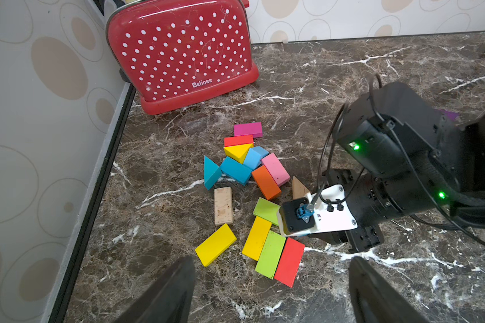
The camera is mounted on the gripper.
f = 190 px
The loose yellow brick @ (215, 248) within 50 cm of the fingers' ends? Yes
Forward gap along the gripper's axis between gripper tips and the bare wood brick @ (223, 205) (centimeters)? 20.3 cm
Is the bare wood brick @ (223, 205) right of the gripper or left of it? Left
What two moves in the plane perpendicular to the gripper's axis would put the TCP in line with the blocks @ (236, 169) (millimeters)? 62 mm to the left, then 95 mm down
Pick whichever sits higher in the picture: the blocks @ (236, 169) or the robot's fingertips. The blocks @ (236, 169)
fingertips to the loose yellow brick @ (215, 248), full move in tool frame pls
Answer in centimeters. 8.6 cm to the left, then 16.9 cm down, then 14.9 cm forward
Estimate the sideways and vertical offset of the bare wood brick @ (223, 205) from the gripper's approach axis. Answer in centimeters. 8.0 cm to the left, then 13.2 cm down
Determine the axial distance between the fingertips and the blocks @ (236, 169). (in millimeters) 254 mm
